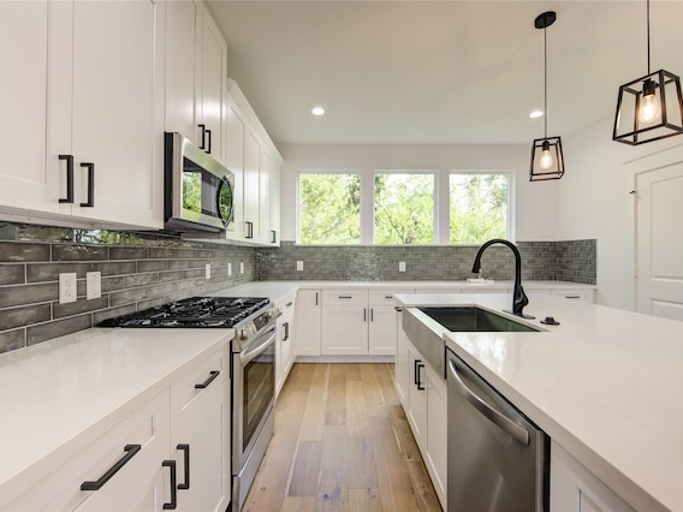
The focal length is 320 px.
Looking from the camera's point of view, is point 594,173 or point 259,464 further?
point 594,173

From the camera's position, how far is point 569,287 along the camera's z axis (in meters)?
3.41

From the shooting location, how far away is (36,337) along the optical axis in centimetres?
107

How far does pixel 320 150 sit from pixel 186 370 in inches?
136

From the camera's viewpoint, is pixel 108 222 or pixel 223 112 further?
pixel 223 112

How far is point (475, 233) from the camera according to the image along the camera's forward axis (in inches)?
159

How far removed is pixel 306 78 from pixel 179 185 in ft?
5.35

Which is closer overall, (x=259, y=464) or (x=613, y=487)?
(x=613, y=487)

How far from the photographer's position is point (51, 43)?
2.66 feet

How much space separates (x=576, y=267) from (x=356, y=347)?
2.79 meters

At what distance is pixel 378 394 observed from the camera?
2.73 meters

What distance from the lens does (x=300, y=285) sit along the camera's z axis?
3403mm

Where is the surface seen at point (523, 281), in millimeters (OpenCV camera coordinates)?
(2267, 320, 3922)

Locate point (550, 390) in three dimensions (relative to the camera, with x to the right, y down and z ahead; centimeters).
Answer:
(48, 31, 72)

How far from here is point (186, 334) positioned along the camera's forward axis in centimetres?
123

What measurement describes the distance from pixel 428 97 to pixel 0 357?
10.1 ft

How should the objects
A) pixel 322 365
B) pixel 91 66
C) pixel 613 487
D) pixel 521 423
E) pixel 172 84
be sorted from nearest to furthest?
pixel 613 487
pixel 521 423
pixel 91 66
pixel 172 84
pixel 322 365

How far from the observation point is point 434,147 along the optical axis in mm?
4003

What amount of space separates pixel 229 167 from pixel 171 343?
4.36 ft

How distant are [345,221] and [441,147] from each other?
1.55 m

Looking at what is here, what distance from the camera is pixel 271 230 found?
336 cm

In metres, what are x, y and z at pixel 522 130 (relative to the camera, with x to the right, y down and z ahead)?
(2.02, -1.40, 3.52)

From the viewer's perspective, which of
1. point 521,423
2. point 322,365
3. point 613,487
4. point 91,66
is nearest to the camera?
point 613,487
